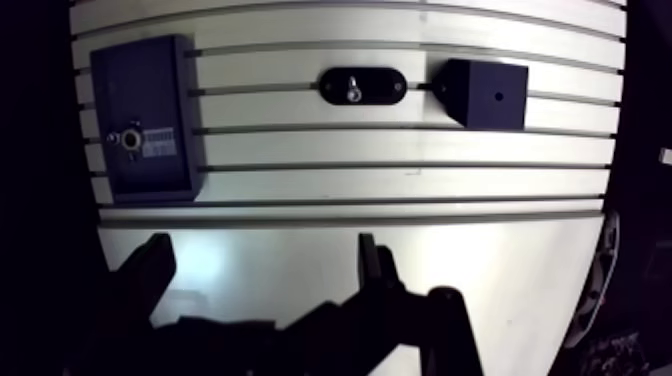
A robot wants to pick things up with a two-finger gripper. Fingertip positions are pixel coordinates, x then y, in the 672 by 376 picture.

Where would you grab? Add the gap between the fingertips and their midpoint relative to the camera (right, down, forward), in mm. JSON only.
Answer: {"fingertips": [[142, 209], [143, 173]], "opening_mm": 54, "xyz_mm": [-258, -9, 478]}

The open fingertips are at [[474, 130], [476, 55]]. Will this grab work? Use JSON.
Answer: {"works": true}

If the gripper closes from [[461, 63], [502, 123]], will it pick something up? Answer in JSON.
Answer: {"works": false, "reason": "too_narrow"}

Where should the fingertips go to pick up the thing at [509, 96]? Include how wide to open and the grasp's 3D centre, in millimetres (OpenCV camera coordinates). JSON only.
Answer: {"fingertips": [[479, 131], [485, 56]], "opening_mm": 89, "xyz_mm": [176, -122, 411]}

